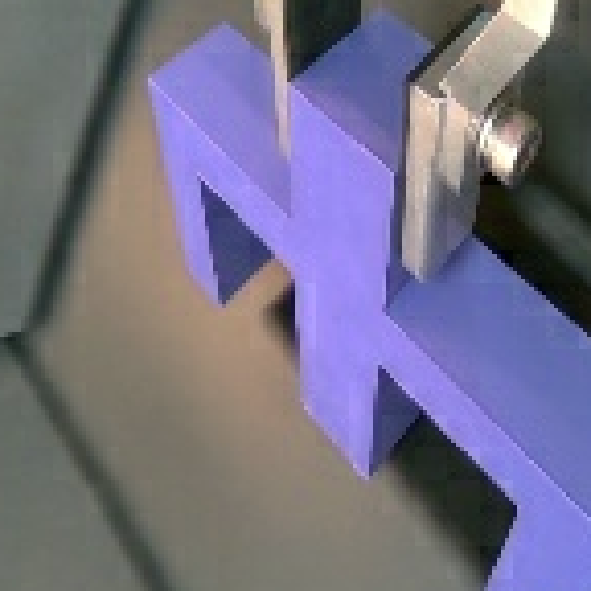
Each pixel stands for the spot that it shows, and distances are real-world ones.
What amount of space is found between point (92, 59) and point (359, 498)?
0.204 metres

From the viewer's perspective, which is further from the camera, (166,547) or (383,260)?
(166,547)

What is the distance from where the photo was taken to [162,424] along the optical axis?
0.326 meters

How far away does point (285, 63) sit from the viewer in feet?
0.459

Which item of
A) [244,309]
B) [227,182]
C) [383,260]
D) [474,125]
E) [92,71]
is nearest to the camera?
[474,125]

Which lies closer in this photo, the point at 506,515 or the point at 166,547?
the point at 506,515

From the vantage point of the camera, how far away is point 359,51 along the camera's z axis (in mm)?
145

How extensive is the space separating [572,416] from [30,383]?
326 mm

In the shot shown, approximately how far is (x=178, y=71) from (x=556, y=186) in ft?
0.411

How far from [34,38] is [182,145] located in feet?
0.531

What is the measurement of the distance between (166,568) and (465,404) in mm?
233

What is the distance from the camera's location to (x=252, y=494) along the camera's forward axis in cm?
29.4

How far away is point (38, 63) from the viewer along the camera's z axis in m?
0.322

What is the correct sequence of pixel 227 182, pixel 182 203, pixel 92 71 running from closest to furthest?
pixel 227 182 → pixel 182 203 → pixel 92 71

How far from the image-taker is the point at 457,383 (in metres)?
0.141

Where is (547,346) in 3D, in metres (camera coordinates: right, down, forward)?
(0.058, 0.009, 0.144)

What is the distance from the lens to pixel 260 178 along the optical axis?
17.4cm

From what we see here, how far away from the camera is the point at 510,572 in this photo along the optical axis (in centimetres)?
15.8

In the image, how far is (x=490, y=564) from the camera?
0.634 ft

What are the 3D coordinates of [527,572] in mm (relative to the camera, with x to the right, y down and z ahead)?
(57, 51, 152)

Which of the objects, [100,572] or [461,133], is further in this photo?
[100,572]

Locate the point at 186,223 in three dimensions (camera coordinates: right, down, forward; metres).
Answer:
(-0.037, -0.018, 0.224)

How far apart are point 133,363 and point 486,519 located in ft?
0.656
